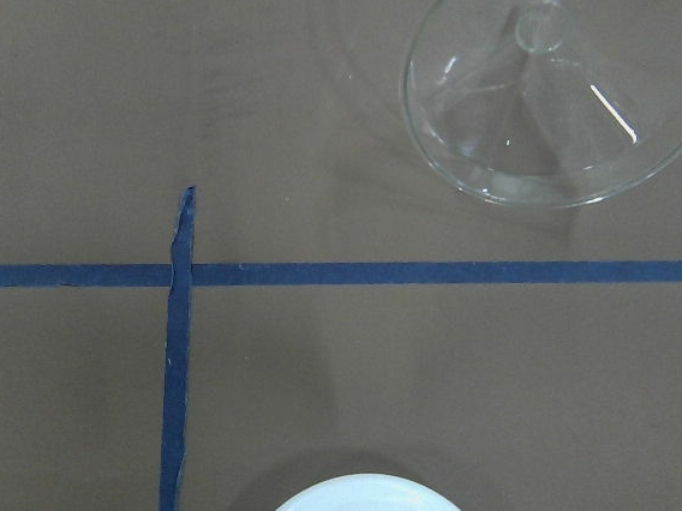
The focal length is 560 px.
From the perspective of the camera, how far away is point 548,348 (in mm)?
245

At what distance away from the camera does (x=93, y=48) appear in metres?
0.26

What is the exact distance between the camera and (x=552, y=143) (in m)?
0.26

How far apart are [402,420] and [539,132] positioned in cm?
14.7

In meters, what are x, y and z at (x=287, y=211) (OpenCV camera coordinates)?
(-0.024, -0.020, 0.249)

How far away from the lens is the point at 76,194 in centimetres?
24.4

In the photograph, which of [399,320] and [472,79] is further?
[472,79]

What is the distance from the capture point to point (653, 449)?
239 millimetres

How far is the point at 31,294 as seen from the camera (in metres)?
0.23

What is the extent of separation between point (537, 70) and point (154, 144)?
0.18 meters

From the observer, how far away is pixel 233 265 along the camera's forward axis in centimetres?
24.2

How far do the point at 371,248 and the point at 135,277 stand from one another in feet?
0.34

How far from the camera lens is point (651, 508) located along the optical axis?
0.769 feet

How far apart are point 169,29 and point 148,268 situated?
4.55 inches

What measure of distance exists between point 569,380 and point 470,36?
167 mm

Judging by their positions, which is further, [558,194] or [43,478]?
[558,194]

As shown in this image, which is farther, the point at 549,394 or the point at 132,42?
the point at 132,42

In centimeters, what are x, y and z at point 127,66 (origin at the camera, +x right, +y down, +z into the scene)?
(-9.9, -8.8, 25.8)

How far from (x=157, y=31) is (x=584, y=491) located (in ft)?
0.92

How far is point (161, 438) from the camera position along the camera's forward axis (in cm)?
22.7

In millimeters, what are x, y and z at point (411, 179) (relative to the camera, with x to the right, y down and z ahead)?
(32, -35, 256)
